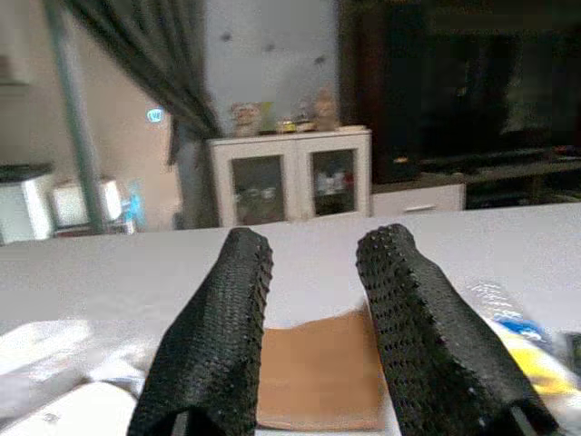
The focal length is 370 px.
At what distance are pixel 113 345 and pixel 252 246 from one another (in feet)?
0.972

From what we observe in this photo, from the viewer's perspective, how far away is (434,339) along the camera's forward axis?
2.43 inches

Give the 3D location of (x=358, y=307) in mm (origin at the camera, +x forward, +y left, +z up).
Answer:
(455, -86, -119)

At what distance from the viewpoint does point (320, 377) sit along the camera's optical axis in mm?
342

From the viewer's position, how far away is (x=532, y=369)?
25.9 cm

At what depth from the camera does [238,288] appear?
70mm

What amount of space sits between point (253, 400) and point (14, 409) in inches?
13.99

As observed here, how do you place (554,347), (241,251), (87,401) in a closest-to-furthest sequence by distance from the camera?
1. (241,251)
2. (87,401)
3. (554,347)

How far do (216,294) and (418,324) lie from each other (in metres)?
0.038

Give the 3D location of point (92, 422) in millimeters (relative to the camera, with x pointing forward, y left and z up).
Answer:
(248, 135, -144)

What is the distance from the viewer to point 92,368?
0.981 feet

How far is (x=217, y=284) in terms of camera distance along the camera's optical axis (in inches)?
2.75

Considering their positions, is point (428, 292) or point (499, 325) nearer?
point (428, 292)

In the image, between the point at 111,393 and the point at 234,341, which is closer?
the point at 234,341

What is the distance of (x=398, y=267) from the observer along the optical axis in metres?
0.079

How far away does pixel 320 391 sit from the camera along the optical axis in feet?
1.064

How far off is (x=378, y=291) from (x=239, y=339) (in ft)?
0.140
